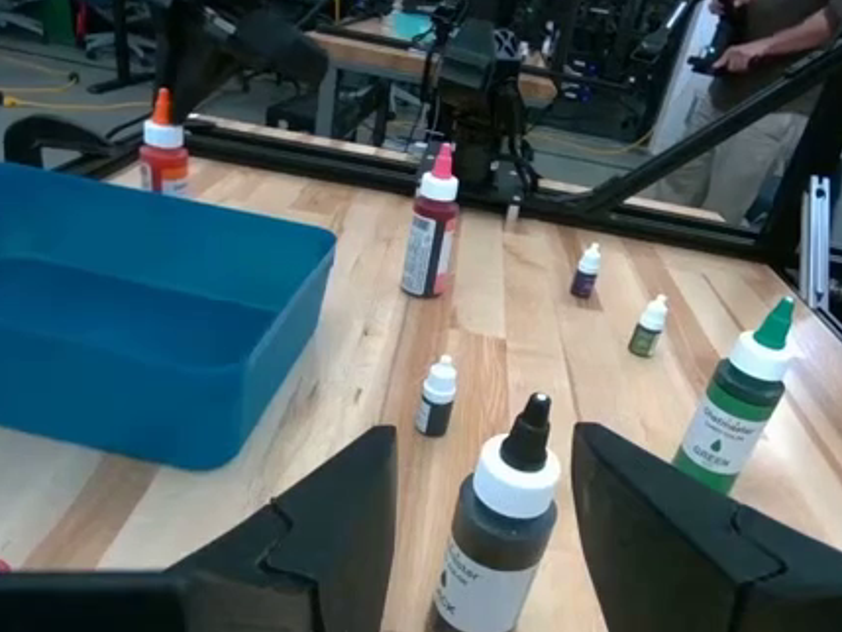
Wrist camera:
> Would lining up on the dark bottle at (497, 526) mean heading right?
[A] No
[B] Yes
[B] Yes
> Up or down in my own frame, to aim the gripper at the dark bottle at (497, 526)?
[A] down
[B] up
[A] down
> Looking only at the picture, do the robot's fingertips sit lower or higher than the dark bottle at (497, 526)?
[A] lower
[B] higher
[B] higher
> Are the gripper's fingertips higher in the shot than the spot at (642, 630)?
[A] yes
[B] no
[A] yes
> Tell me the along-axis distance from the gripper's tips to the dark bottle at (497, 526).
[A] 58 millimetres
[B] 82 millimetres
[B] 82 millimetres
